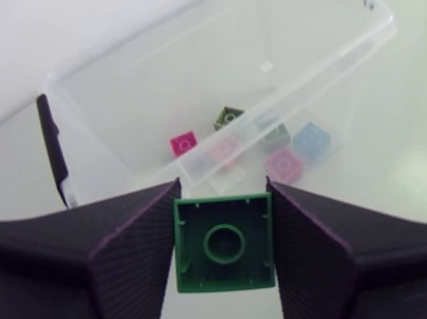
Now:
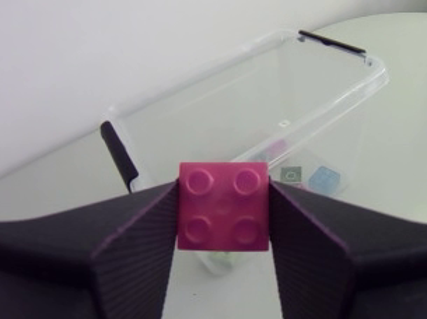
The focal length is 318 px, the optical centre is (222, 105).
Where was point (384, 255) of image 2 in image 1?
on the gripper
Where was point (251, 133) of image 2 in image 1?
[226, 84]
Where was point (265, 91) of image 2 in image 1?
[241, 34]
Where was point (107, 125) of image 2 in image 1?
[42, 98]
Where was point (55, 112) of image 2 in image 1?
[15, 70]
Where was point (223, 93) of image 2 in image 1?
[188, 40]
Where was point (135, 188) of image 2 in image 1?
[66, 195]
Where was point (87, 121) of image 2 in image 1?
[50, 74]
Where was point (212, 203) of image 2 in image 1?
moved
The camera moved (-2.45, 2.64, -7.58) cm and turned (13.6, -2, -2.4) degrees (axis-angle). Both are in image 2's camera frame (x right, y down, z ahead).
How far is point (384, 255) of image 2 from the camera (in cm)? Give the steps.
Same point in image 1: it moves with the camera, so can't triangulate
Estimated depth ≈ 3.9 cm
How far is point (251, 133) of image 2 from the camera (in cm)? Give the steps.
Same point in image 1: (226, 84)
Lens distortion: small
Without the rotation = (226, 84) rotated by (-13.6, 2, 2.4) degrees = (237, 160)
Parallax in y = 160 − 133 = 27 px
Pixels from centre = 160 − 105 = 55 px
Depth = (focal length × move down − pixels from centre × move ahead) ÷ parallax = (318 × 2.64 − 55 × (-7.58)) ÷ 27 = (839.52 − (-416.9)) ÷ 27 = 1256.42 ÷ 27 = 46.5 cm
